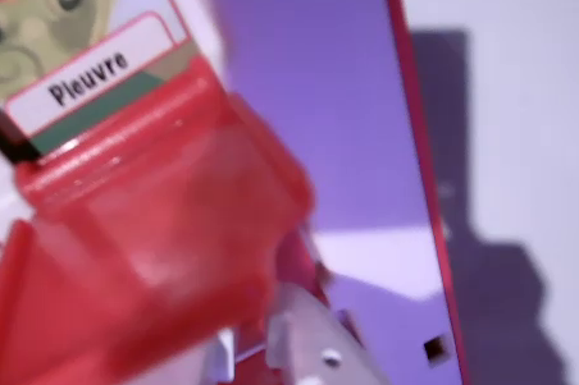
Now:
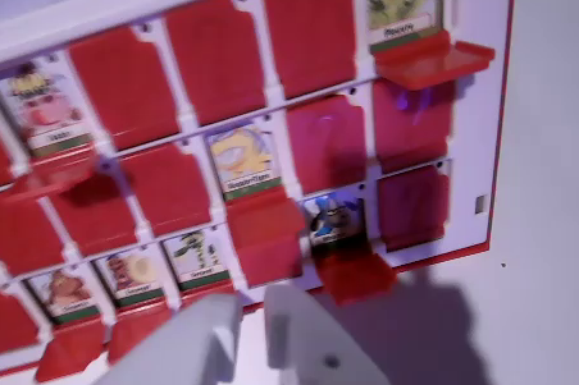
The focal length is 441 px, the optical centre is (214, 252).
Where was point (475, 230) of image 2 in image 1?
[439, 382]
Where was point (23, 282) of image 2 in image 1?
out of view
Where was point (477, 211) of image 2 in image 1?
[432, 360]
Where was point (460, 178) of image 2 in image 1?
[377, 330]
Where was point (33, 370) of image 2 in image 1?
out of view
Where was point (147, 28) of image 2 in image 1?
out of view
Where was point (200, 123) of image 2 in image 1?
out of view
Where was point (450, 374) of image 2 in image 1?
out of view
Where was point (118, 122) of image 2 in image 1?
out of view
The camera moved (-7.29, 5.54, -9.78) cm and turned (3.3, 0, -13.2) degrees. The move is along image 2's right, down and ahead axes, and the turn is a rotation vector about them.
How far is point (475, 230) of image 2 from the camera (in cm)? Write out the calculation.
In image 1: (439, 382)
Lens distortion: small
Without the rotation = (439, 382) rotated by (-3.3, 0, 13.2) degrees = (405, 459)
Parallax in y = 459 − 230 = 229 px
Pixels from centre = 459 − 252 = 207 px
Depth = (focal length × move down − pixels from centre × move ahead) / parallax = (441 × 5.54 − 207 × (-9.78)) / 229 = (2443.14 − (-2024.46)) / 229 = 4467.6 / 229 = 19.5 cm
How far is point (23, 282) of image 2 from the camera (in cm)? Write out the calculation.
In image 1: out of view, so can't triangulate
Depth by eye ≈ 19.4 cm
